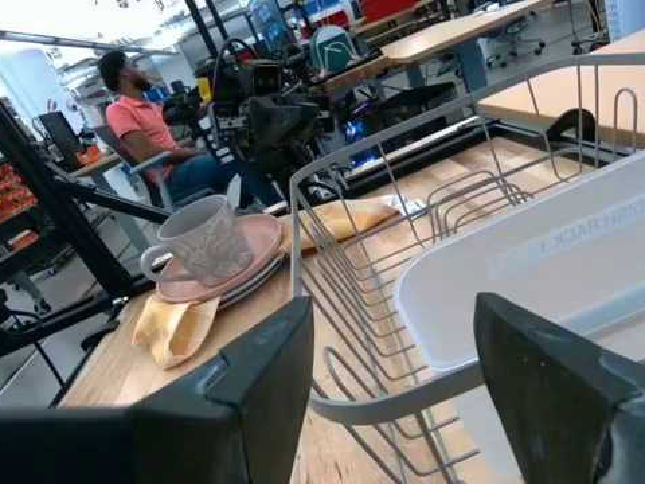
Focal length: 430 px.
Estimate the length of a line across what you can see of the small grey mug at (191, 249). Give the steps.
Real size ~ 11.6 cm
Opposite edges: (174, 214), (209, 285)
Size in the image = sqrt((209 - 174)**2 + (285 - 214)**2) = 79 px
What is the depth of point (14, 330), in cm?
82.5
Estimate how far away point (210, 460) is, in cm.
4.9
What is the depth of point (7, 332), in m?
0.810
